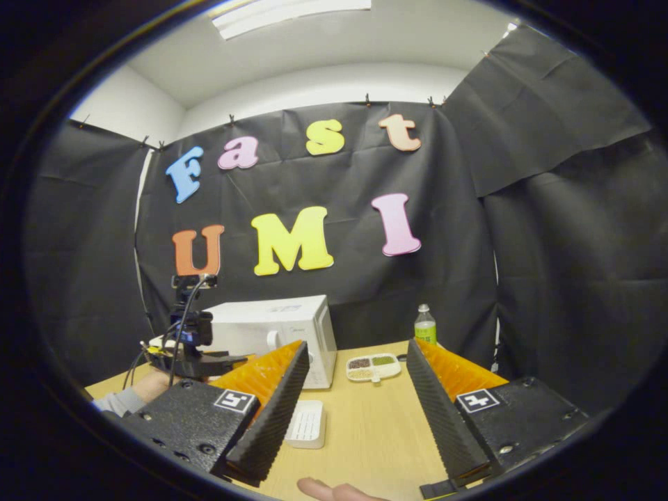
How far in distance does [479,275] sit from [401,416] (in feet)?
2.388

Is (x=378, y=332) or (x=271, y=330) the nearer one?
(x=271, y=330)

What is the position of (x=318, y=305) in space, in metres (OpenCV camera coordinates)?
(-0.047, 0.181, 0.624)

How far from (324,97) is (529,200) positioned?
1270 mm

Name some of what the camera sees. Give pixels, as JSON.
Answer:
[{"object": "small white container", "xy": [307, 424]}]

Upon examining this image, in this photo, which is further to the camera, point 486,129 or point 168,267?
point 168,267

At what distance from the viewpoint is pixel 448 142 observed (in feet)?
2.855

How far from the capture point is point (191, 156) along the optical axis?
3.070 ft

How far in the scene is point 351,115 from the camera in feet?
3.225

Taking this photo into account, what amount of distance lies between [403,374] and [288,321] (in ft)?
1.209

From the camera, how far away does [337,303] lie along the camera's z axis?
890mm

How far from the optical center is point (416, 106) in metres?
0.933

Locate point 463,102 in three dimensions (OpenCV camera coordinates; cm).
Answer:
(60.5, -83.5, 70.3)

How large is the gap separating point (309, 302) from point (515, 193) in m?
0.853

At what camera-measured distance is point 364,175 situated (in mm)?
934

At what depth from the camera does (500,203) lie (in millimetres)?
674

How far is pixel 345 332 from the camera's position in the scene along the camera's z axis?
0.870 metres

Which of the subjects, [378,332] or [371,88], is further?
[371,88]
